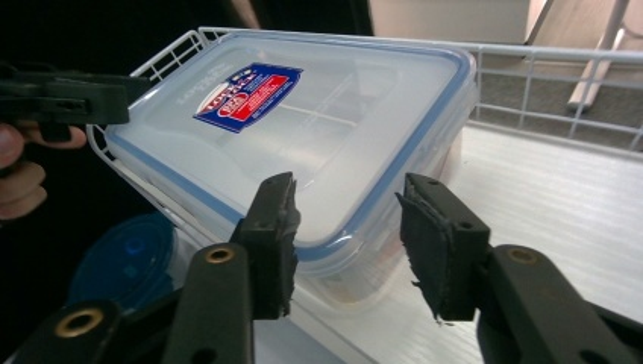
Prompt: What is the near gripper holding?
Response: It doesn't appear to be holding anything, though its jaws are near a corner of the clear lidded container.

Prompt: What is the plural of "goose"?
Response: The plural of "goose" is "geese".

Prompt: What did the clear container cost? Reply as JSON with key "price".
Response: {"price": "can't tell from the photo"}

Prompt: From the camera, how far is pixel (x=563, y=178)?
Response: ~38.5 cm

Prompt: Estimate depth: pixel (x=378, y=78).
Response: ~14.7 cm

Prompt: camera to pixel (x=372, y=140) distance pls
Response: ~11.3 cm

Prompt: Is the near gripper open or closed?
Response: It is open.

